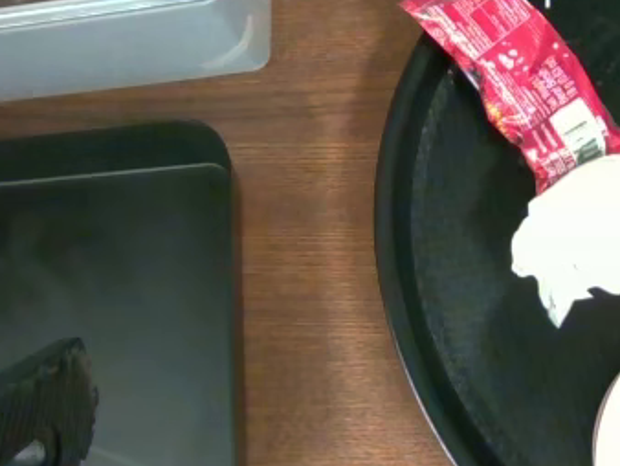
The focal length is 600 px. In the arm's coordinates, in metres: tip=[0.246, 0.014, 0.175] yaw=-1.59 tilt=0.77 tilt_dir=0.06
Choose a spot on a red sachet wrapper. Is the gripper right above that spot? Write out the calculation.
Red sachet wrapper: at (488, 28)
Spot straight below the gripper: (412, 355)
Gap right in the image ≈ 0.036 m
Gap up in the image ≈ 0.144 m
Image right, in the arm's axes = (cos(yaw), sin(yaw)) = (cos(-1.59), sin(-1.59)) = (-0.019, -1.000)
Image up, in the arm's axes = (-sin(yaw), cos(yaw)) = (1.000, -0.019)
Move = gap right × image right + gap up × image up = 0.036 × (-0.019, -1.000) + 0.144 × (1.000, -0.019) = (0.143, -0.039) m
Goal = tip + move = (0.246, 0.014) + (0.143, -0.039) = (0.389, -0.025) m
Distance to move = √(0.143² + (-0.039)²) = 0.148 m
Lined up (within 0.02 m)? 0.148 ≥ 0.02, so no
